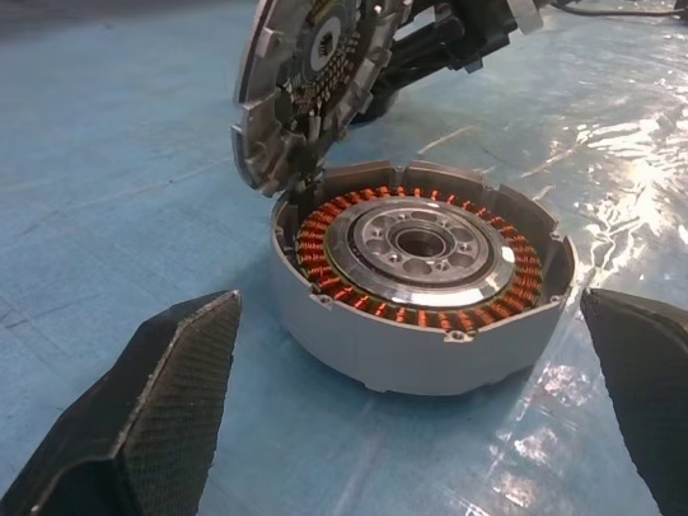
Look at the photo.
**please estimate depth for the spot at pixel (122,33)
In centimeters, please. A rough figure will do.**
Maybe 42 centimeters.

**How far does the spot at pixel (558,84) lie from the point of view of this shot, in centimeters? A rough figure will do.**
The spot at pixel (558,84) sits about 39 centimeters away.

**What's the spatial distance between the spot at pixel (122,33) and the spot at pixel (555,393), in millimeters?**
Estimated: 428 millimeters.

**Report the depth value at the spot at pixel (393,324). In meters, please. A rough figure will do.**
Depth: 0.12 meters.

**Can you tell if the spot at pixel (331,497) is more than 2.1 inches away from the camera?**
Yep

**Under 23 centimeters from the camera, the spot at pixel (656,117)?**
Nope

